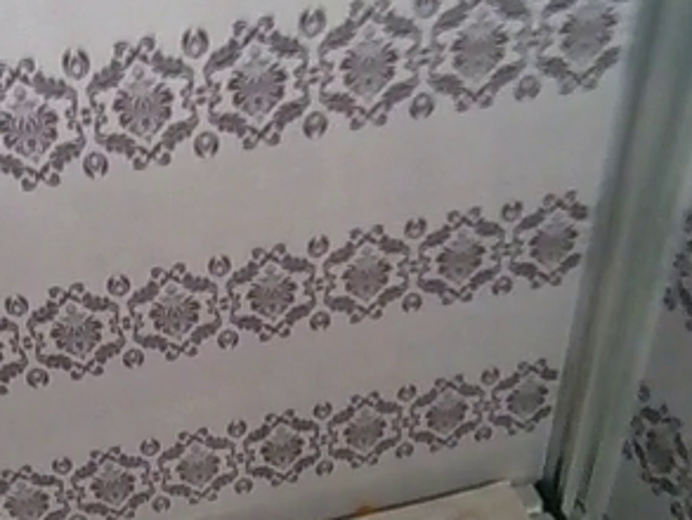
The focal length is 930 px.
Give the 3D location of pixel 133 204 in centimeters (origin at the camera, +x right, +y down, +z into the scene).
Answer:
(-11.6, -3.0, 50.2)

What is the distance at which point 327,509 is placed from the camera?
2.245ft

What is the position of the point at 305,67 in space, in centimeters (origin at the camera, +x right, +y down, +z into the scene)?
(-2.2, -9.8, 49.2)

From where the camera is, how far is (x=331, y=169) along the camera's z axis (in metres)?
0.531

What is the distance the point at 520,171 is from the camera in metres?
0.570

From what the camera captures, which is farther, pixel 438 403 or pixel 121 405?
pixel 438 403

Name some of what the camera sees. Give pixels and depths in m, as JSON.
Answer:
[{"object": "wall", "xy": [27, 20], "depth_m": 0.432}]

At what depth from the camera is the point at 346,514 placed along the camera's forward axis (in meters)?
0.692

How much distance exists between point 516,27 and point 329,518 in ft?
1.209

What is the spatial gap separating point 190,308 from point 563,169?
9.18 inches

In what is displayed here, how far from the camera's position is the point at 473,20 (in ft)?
1.665

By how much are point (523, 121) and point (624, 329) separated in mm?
164

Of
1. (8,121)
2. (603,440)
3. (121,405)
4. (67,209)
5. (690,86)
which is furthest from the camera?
(603,440)

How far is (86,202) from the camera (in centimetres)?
49.2

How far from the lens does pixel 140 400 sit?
0.576 m

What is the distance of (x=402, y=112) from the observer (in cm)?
52.5

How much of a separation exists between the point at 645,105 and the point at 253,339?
25.5 cm

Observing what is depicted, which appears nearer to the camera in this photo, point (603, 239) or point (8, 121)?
point (8, 121)
